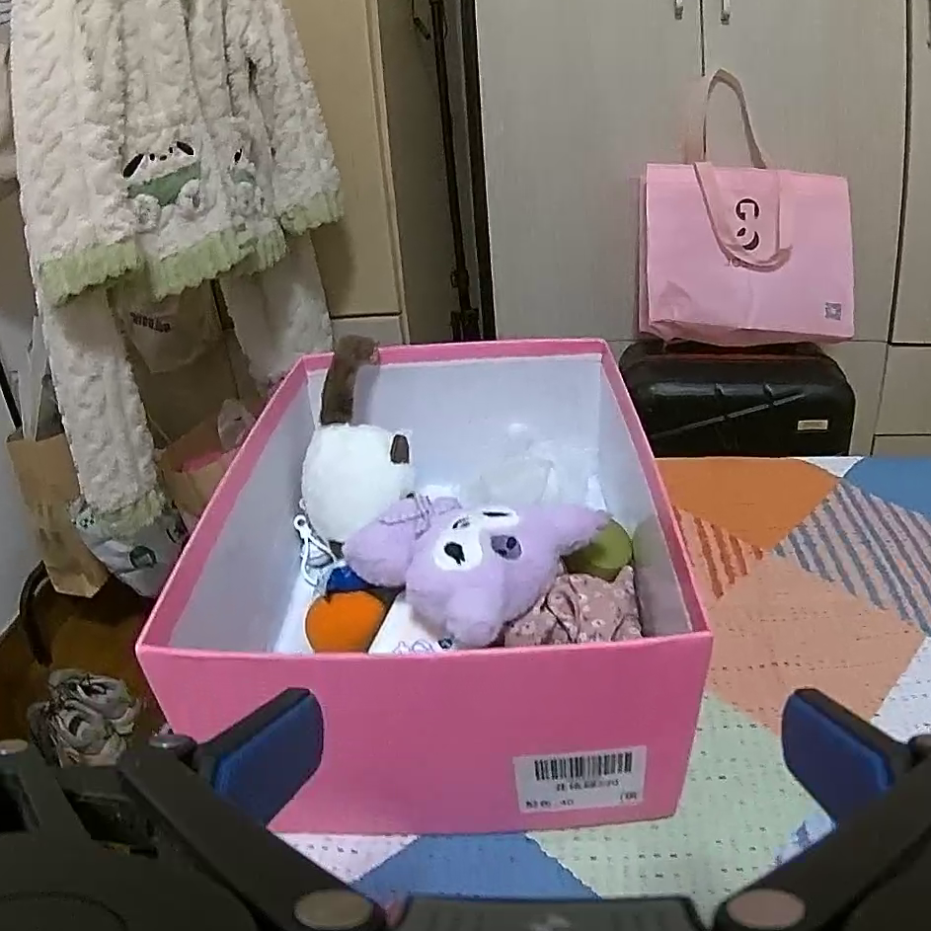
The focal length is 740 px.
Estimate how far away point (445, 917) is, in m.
0.06
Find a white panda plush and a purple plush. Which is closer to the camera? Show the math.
White panda plush: at (358, 469), depth ≈ 41.4 cm
Purple plush: at (474, 572), depth ≈ 31.0 cm
Comparison: 31.0 < 41.4
Answer: purple plush
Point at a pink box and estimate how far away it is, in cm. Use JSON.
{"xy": [429, 741], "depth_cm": 25.3}
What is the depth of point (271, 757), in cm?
11.5
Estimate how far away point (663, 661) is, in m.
0.24
